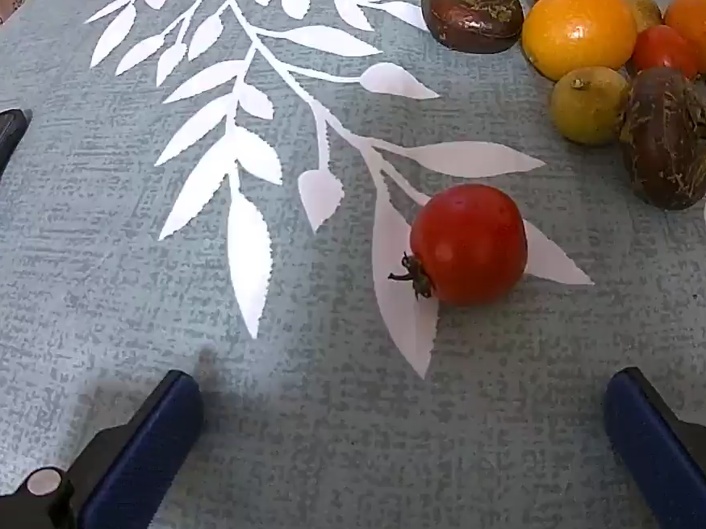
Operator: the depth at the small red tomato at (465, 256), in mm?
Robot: 111 millimeters
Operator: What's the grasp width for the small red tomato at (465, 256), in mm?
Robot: 28 millimeters
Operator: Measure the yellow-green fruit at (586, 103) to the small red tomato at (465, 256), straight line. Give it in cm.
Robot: 7.0 centimeters
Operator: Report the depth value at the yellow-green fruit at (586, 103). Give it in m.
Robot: 0.142 meters
